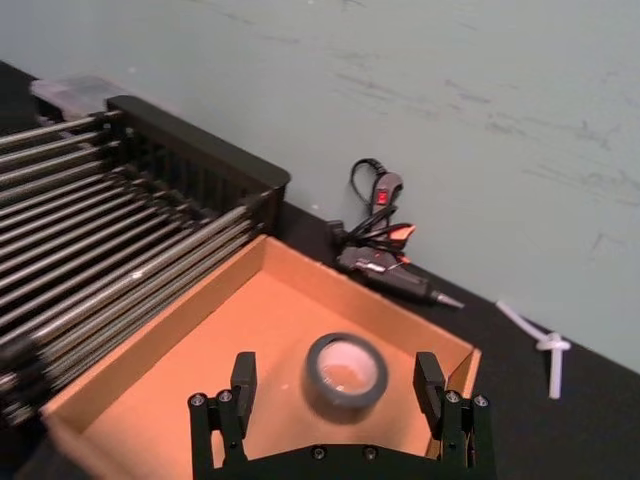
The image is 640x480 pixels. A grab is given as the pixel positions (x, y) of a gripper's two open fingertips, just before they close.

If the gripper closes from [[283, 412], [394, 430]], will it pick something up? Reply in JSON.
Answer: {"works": false, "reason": "slips"}

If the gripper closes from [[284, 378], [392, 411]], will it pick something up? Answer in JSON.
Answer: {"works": true}

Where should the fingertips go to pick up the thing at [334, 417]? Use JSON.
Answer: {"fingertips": [[290, 360], [393, 407]]}

